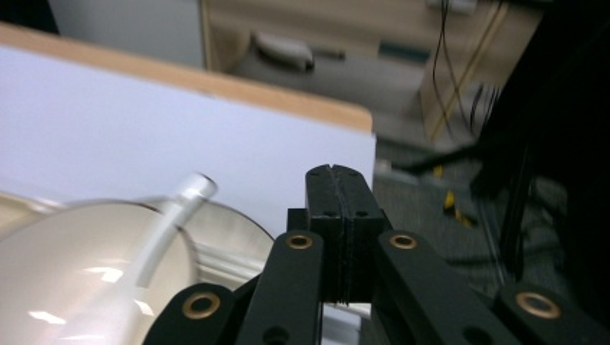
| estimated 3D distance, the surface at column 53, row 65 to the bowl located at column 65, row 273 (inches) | 14.7 |
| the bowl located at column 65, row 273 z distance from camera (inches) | 7.0 |
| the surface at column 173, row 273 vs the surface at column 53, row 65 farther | surface at column 53, row 65 |
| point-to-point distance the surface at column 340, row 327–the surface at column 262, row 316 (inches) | 7.5 |
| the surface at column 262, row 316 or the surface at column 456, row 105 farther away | surface at column 456, row 105 |
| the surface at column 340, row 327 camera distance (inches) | 8.6 |
